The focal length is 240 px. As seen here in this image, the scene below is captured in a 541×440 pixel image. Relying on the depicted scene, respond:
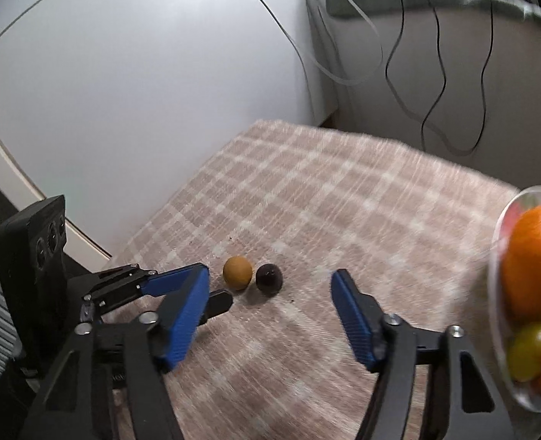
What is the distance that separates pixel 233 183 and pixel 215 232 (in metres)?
0.07

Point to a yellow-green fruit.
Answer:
(530,348)

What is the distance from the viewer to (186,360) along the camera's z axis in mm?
164

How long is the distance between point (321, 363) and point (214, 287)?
0.380 ft

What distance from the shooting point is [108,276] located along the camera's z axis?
16.8 cm

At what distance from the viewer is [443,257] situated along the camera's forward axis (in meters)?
0.14

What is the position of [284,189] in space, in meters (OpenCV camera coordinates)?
(0.015, -0.032, 0.252)

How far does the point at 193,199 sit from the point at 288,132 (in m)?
0.16

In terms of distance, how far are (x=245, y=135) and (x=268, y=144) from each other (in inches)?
2.46

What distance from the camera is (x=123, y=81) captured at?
0.24 meters

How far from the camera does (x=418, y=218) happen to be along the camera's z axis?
0.570ft

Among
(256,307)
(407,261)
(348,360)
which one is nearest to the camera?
(348,360)

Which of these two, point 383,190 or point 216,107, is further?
point 216,107

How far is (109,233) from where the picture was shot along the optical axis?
0.31 m

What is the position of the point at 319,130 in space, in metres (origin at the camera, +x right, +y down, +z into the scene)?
(0.067, -0.119, 0.298)

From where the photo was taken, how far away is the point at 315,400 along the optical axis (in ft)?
0.39

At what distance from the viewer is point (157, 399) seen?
0.04 m

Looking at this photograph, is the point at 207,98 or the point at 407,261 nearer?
the point at 407,261
